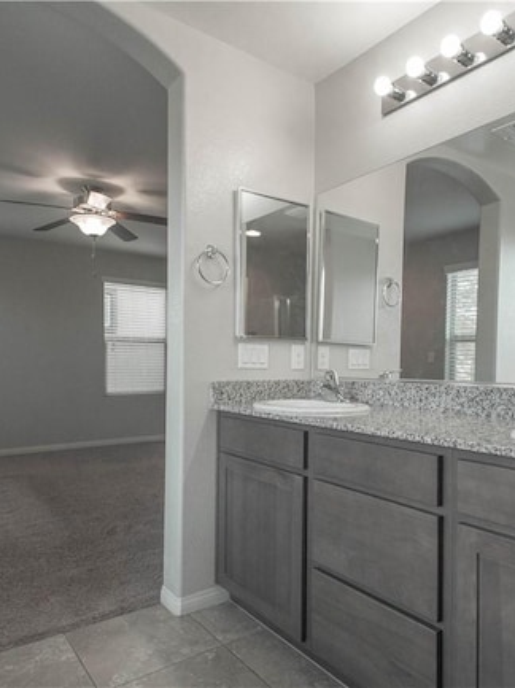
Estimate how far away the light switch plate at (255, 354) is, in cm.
227.2
